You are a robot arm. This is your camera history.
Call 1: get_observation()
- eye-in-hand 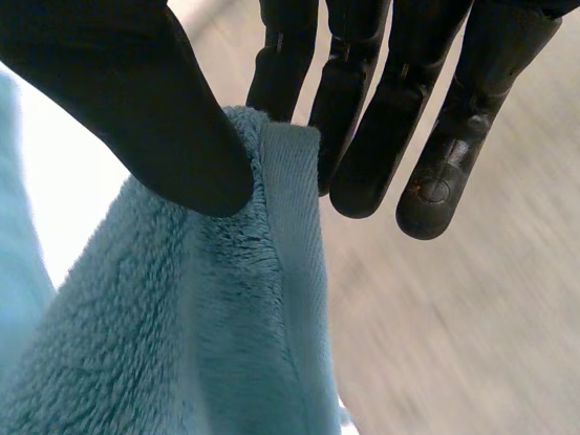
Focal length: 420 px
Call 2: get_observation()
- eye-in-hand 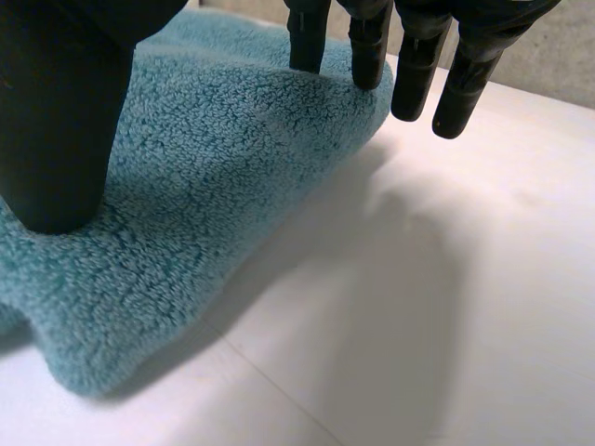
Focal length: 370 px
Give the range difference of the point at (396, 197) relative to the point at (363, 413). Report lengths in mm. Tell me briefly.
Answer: 116 millimetres more distance.
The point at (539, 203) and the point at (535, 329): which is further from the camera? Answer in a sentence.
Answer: The point at (539, 203) is the more distant one.
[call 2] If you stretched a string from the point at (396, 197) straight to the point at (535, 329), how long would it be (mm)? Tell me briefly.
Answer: Straight line: 126 millimetres.
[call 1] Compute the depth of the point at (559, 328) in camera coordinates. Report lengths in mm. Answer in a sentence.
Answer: It's 442 millimetres away.
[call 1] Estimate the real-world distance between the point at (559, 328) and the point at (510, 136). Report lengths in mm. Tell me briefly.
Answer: Just about 232 millimetres.
